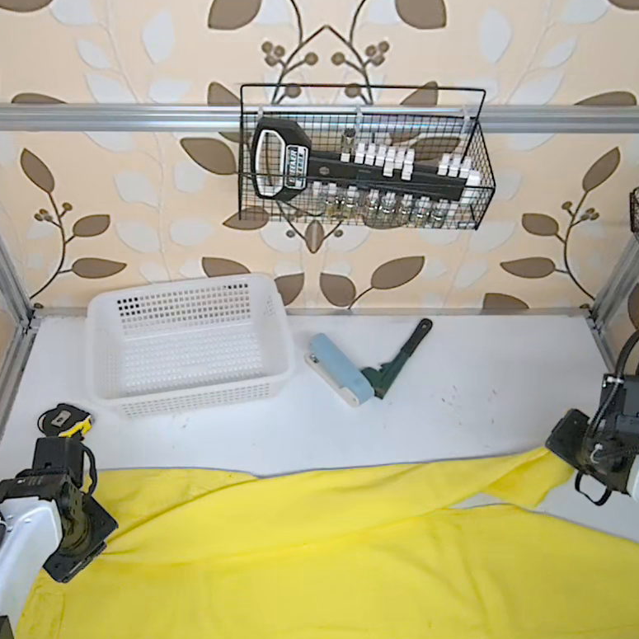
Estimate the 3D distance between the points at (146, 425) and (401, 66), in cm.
70.7
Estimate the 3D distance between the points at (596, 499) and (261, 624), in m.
0.474
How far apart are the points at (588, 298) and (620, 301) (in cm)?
5.9
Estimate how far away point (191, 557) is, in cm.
92.1
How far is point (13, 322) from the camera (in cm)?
126.1
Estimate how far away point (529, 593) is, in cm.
87.8
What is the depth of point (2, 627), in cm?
43.1
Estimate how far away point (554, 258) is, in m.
1.161
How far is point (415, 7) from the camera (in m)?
0.831
